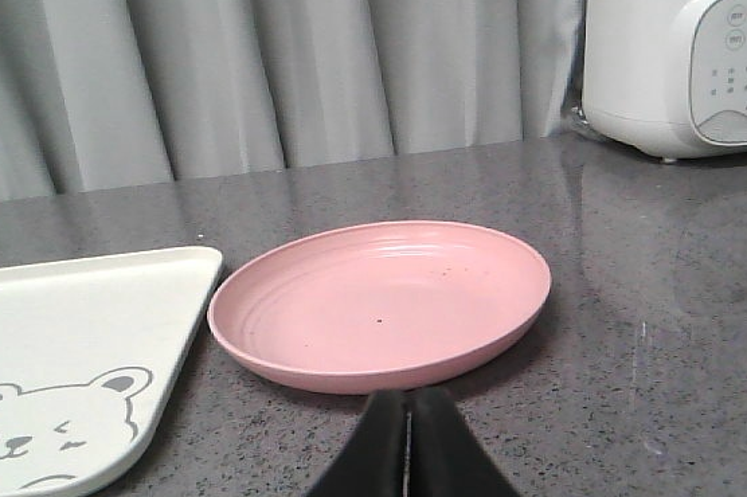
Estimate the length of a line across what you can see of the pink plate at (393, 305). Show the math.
Real size ≈ 18.7 cm
Endpoints: (210, 326), (548, 288)
Size in pixels = sqrt((548 - 210)^2 + (326 - 288)^2) = 340 px
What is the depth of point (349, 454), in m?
0.091
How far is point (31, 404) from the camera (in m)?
0.349
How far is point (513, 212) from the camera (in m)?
0.566
